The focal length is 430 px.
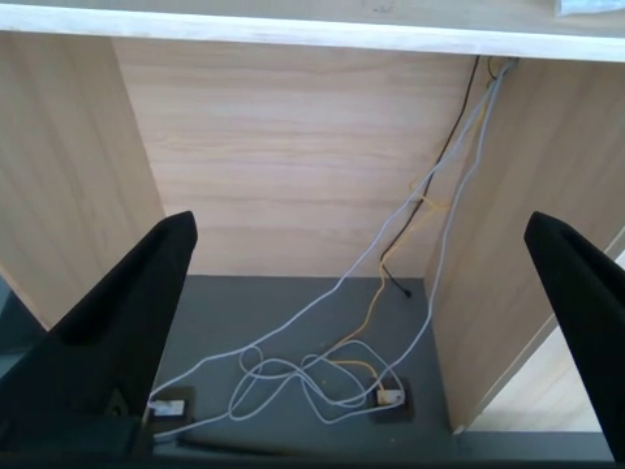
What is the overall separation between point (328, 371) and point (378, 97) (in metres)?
0.71

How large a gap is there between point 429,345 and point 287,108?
755 millimetres

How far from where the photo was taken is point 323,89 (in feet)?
3.02

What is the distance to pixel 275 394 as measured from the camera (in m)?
1.14

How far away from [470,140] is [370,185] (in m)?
0.26

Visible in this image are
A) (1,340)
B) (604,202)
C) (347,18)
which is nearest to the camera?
(347,18)

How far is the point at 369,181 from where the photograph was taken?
43.10 inches

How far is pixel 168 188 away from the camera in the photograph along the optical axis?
3.676 ft

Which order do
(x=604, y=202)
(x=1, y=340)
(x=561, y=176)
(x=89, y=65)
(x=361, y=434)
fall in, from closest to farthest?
(x=604, y=202) < (x=561, y=176) < (x=89, y=65) < (x=361, y=434) < (x=1, y=340)

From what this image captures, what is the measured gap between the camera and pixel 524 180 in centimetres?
77.5

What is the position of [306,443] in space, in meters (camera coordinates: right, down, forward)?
(-0.013, 0.519, 1.070)

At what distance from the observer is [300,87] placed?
0.92 m

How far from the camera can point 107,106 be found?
2.801 feet

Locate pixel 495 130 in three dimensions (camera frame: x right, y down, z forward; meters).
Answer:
(0.374, -0.208, 0.887)

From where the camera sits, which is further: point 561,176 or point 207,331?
point 207,331

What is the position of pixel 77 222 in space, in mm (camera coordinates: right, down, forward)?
(-395, -19, 762)

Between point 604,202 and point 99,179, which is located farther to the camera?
point 99,179

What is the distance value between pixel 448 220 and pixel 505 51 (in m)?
0.84

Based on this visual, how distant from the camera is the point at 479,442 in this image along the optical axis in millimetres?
1027

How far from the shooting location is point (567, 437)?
1020 mm

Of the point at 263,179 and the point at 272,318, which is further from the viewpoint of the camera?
the point at 272,318

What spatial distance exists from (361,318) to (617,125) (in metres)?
0.86

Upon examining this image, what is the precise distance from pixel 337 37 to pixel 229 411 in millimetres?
1009
